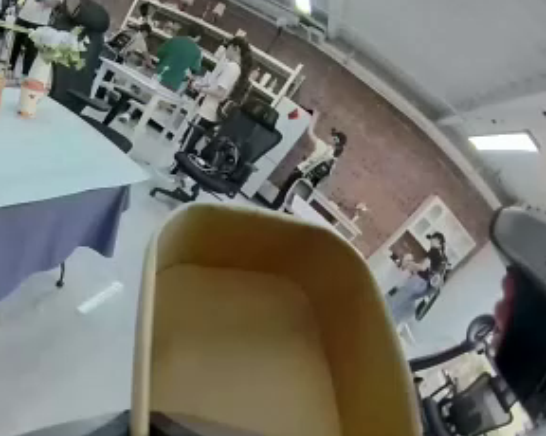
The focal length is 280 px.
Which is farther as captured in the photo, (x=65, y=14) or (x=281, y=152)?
(x=281, y=152)

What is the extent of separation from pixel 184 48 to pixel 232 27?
1537 mm

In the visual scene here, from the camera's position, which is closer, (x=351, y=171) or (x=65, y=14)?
(x=65, y=14)

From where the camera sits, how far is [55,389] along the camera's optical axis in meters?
0.681

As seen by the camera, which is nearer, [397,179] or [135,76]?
[135,76]

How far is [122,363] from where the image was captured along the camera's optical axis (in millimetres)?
983

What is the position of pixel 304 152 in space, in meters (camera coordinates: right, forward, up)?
(0.500, 4.756, 1.002)

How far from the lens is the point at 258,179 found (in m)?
4.478

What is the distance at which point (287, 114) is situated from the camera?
4.319 meters

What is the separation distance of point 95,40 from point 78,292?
1.600 m

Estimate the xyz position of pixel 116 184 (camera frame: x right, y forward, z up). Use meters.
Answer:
(-0.431, 0.742, 0.110)

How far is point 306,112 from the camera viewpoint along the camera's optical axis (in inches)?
170.60

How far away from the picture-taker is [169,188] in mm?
2840

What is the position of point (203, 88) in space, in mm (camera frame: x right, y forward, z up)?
(-580, 2701, 1265)

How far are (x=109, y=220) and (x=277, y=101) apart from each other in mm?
3829

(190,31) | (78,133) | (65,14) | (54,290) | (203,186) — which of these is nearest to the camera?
(78,133)

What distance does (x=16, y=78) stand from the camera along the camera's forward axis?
8.577ft

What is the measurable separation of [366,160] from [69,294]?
468.9 centimetres

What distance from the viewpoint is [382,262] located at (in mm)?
4733

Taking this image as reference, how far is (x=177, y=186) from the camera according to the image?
9.391 ft

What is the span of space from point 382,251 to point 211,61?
394.4 centimetres

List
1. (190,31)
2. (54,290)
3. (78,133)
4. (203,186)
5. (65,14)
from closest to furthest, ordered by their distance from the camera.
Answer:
(78,133) < (54,290) < (65,14) < (203,186) < (190,31)

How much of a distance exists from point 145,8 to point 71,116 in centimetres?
466.9
